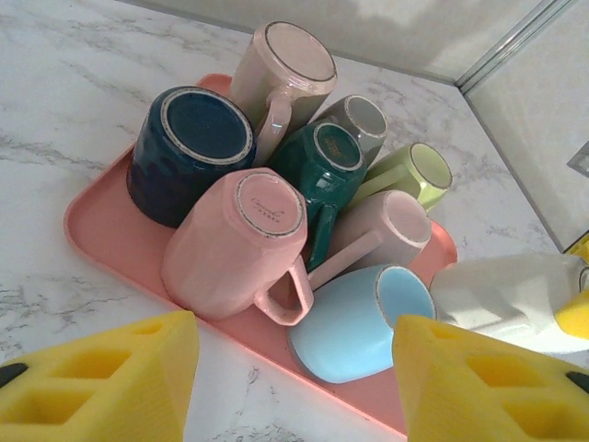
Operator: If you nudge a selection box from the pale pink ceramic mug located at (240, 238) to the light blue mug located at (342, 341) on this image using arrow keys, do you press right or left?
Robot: Right
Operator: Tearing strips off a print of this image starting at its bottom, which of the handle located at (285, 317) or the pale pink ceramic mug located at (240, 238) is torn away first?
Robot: The handle
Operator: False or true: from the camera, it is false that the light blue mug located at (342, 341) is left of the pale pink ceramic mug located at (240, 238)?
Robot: True
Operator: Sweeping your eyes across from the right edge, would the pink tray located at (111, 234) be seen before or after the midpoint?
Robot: After
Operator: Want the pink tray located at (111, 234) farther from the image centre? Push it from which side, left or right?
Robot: Right
